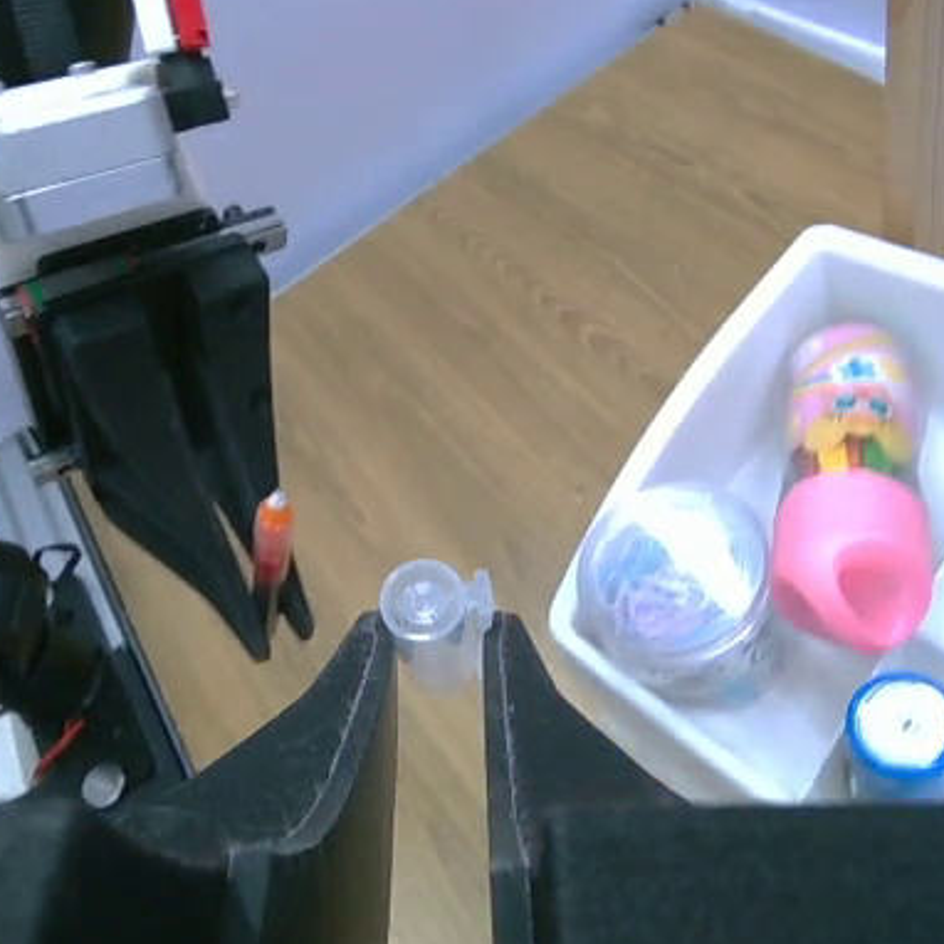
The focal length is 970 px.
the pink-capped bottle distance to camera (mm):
252
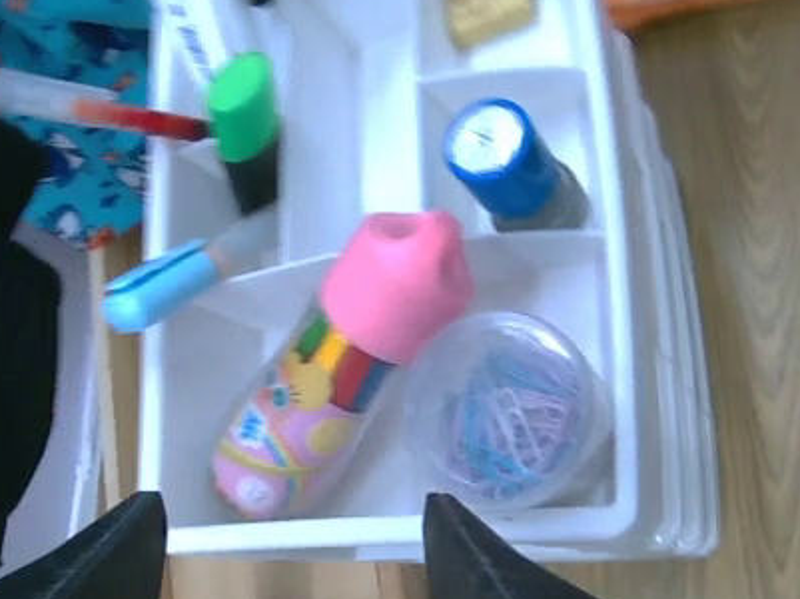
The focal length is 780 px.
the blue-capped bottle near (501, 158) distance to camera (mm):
232
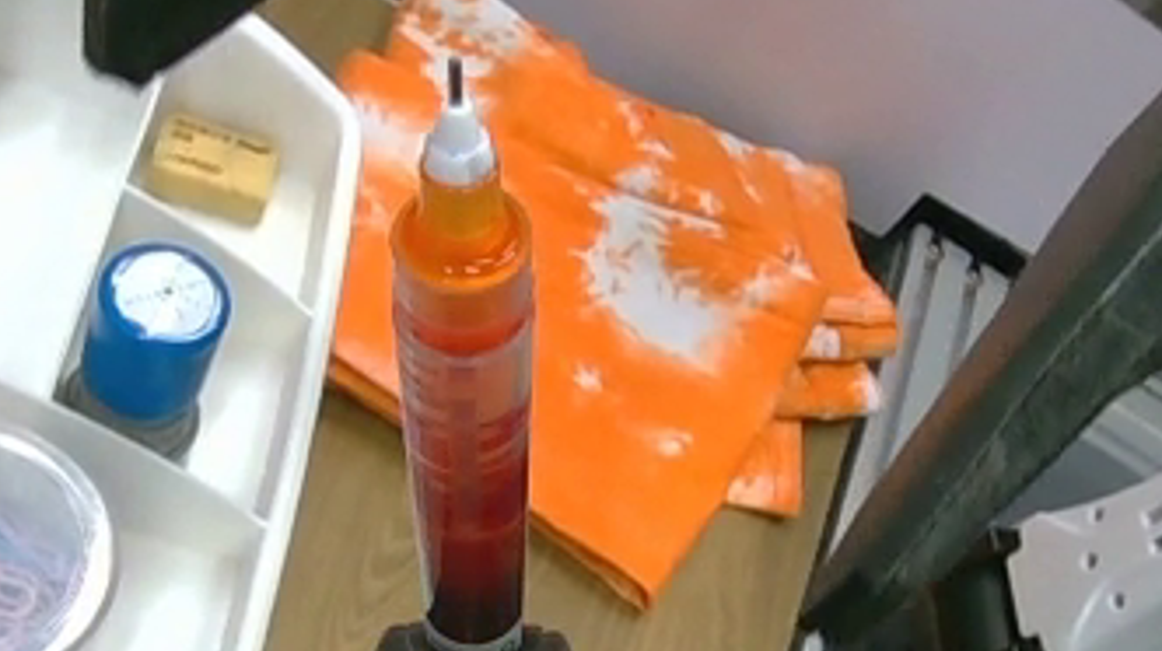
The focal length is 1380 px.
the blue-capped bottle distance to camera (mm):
287
